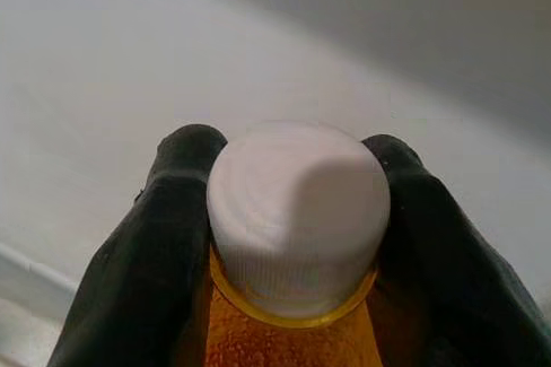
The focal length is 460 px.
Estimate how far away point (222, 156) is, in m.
0.074
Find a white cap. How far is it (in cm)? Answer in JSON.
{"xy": [299, 192], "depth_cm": 6.7}
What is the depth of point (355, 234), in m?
0.065
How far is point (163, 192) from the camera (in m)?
0.069
